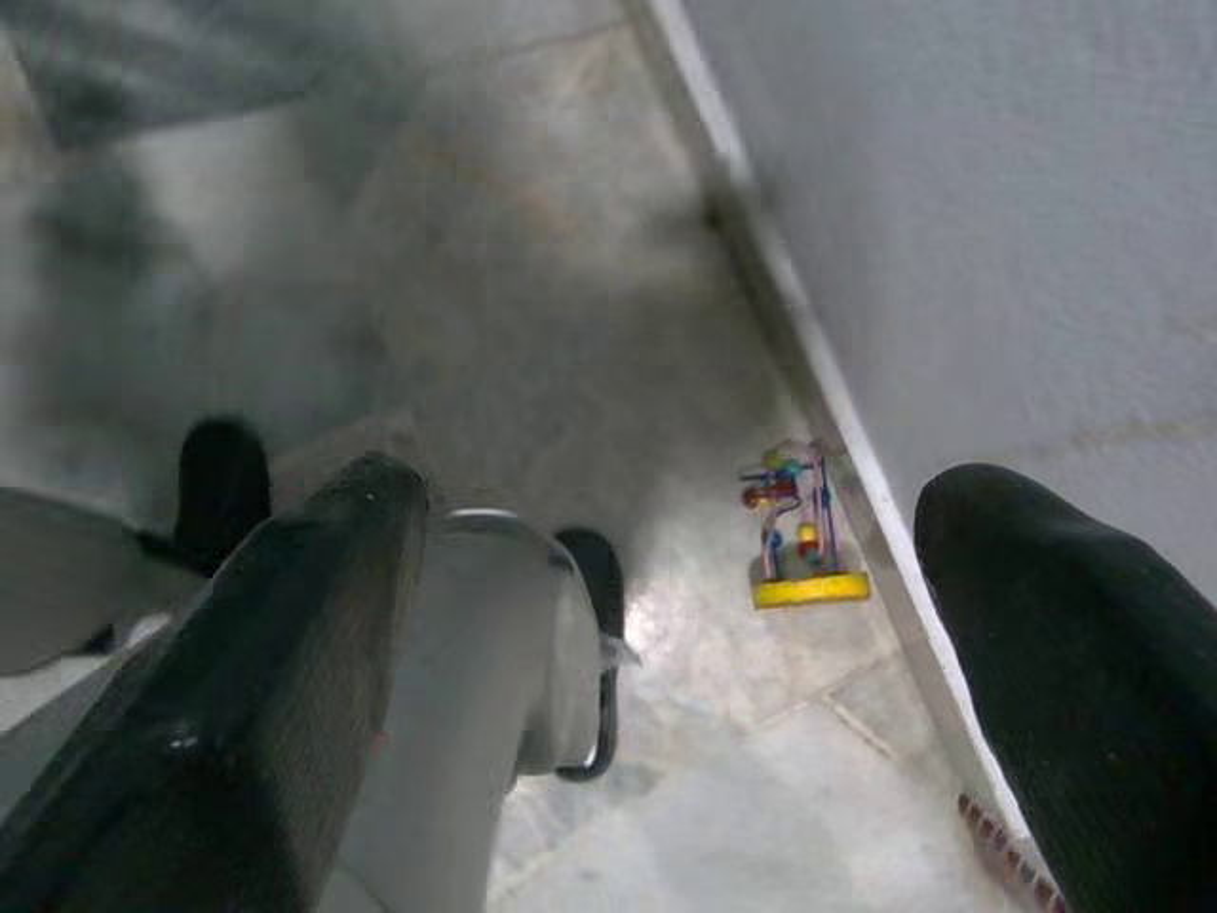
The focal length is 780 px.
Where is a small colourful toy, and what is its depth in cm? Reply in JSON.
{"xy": [788, 484], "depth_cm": 62.0}
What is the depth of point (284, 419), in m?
0.636
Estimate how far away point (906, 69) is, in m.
0.305
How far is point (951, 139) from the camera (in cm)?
29.7
